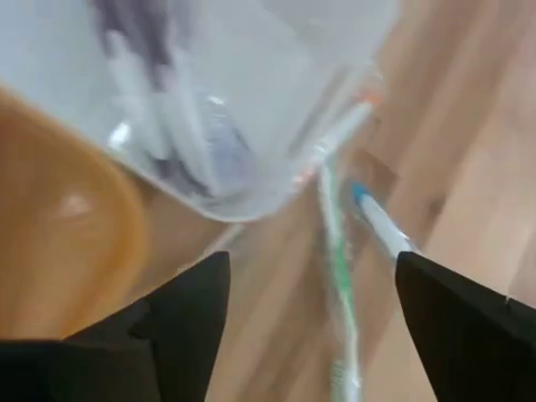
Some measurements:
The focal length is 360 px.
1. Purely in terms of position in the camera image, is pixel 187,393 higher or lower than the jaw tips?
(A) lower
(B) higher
A
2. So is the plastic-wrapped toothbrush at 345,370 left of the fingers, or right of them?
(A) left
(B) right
B
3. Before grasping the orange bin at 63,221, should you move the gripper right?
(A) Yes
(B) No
B
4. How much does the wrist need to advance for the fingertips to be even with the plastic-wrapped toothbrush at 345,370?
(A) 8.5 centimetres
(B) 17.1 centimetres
A
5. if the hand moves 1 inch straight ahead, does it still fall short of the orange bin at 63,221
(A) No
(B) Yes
B
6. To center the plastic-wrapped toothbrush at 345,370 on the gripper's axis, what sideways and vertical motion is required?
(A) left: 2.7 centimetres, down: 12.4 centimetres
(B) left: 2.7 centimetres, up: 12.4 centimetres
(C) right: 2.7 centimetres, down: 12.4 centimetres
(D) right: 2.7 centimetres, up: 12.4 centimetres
C
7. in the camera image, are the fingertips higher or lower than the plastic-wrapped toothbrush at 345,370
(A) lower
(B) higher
B
